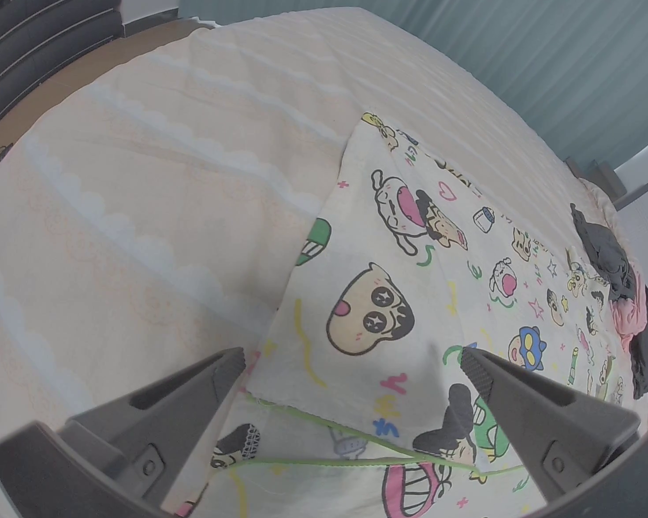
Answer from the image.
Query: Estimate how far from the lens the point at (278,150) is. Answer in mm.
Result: About 151 mm.
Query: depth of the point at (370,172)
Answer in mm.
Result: About 157 mm.
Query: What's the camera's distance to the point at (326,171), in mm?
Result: About 156 mm.
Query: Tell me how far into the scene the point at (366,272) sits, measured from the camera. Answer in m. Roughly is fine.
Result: About 0.12 m.
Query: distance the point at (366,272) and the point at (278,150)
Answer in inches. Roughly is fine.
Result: About 4 in.
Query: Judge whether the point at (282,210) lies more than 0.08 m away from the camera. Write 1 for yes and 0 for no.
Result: 1
